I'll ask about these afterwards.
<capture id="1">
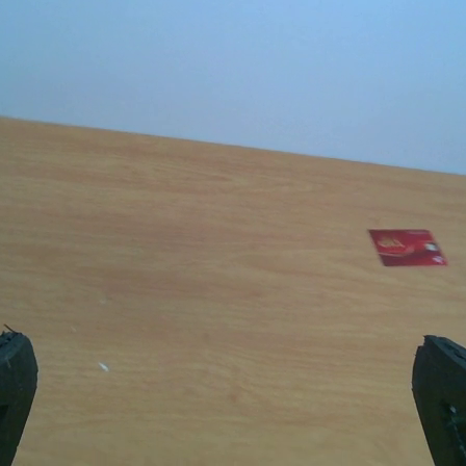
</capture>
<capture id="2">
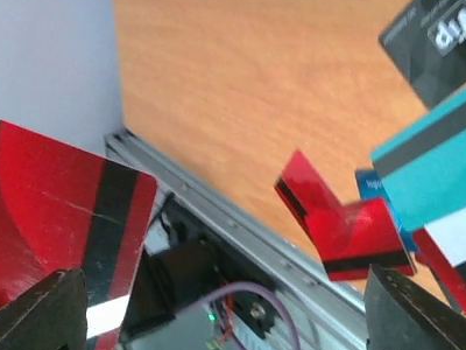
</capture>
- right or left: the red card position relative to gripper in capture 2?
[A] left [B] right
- A
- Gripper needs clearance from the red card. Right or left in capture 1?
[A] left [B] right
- A
